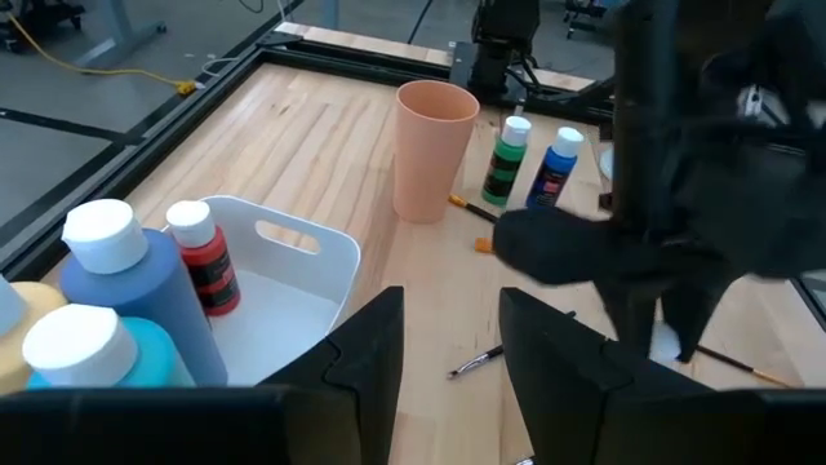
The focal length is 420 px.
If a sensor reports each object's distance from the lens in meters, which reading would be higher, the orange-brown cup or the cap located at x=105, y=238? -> the orange-brown cup
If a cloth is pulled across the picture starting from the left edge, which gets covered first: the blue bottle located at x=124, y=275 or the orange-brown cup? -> the blue bottle
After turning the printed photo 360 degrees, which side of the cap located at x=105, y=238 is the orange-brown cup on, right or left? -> right
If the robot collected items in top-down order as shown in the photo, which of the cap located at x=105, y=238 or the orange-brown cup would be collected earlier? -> the orange-brown cup
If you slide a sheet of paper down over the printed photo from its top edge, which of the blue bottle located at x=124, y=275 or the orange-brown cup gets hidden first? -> the orange-brown cup
